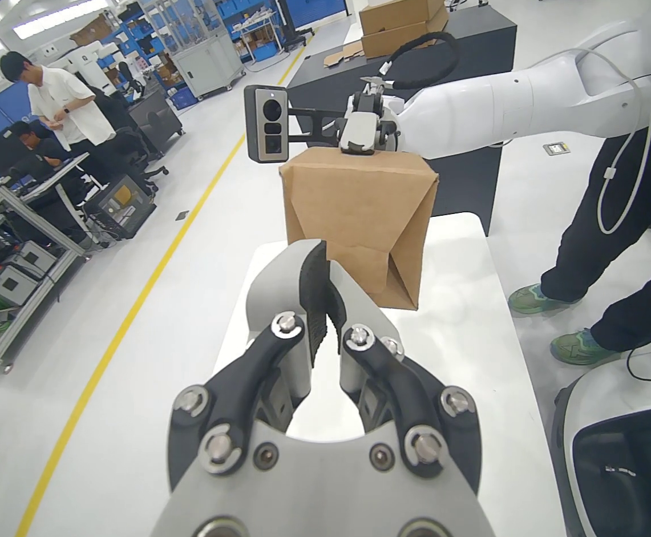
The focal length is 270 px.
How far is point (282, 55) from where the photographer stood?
16.220 feet

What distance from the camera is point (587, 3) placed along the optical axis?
2.659 metres

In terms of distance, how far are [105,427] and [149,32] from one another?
6788mm

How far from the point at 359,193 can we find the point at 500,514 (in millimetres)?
447

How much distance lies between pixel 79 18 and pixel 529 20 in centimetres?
750.8

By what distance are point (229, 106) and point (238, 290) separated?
12.906ft

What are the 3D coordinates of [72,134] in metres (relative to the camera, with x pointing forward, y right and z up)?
(2.128, -2.119, 1.119)

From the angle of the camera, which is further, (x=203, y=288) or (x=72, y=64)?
(x=72, y=64)

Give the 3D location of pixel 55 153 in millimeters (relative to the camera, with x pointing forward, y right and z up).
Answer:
(2250, -2402, 1016)

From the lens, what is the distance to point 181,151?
368.0 cm

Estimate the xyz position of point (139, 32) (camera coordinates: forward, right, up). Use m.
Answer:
(4.897, -3.640, 4.610)

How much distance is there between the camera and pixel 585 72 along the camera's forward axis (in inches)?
10.52

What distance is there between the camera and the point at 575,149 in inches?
58.01

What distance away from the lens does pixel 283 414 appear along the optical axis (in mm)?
86

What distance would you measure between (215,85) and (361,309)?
5966 millimetres

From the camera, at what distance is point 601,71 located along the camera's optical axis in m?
0.256

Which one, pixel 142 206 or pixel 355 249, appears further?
pixel 142 206

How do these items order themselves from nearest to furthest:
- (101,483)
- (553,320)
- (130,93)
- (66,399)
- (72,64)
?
(553,320), (101,483), (66,399), (72,64), (130,93)

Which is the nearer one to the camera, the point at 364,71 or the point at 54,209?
the point at 364,71

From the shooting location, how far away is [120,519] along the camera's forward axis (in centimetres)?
105.5

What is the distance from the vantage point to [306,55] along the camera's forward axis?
14.144 feet

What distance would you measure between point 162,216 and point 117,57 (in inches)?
106.95

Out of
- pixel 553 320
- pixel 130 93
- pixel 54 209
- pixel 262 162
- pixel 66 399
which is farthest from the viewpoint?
pixel 130 93
